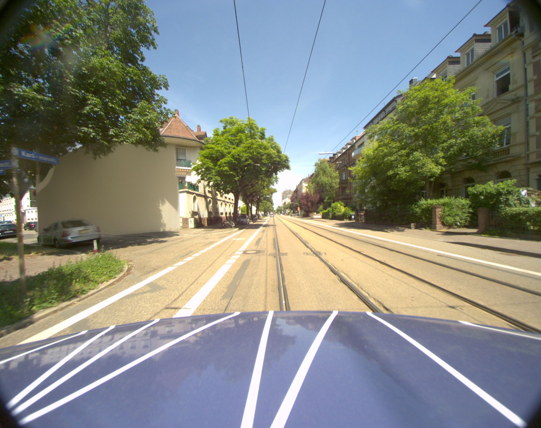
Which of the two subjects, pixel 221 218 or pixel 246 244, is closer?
pixel 246 244

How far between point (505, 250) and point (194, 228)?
838 inches

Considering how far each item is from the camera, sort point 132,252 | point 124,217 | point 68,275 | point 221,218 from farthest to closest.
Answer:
point 221,218, point 124,217, point 132,252, point 68,275

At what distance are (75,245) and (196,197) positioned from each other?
12148 millimetres

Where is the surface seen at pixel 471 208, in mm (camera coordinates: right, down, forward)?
(13509, -538, 12821)

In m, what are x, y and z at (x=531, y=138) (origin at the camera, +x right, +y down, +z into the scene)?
(16.98, -5.09, 12.41)

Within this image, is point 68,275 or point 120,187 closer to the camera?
point 68,275

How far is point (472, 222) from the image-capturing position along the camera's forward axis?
42.4ft

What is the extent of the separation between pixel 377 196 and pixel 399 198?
1.78 metres

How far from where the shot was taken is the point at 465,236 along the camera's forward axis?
32.4 feet

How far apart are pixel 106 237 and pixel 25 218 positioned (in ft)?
175

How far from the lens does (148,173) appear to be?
2240cm

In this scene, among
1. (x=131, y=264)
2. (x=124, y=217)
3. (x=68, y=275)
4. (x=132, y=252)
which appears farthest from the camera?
(x=124, y=217)

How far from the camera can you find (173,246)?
10.8 m

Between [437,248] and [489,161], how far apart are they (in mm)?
13493

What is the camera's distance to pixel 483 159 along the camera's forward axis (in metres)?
14.4

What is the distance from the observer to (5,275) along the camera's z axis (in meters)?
5.85

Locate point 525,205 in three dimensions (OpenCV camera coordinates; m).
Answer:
(12.44, -0.54, 9.30)

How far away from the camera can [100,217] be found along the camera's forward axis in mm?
28578

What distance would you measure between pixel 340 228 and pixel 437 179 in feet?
33.0

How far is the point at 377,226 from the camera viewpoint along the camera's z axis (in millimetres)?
16688

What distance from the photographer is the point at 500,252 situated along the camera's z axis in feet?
22.8
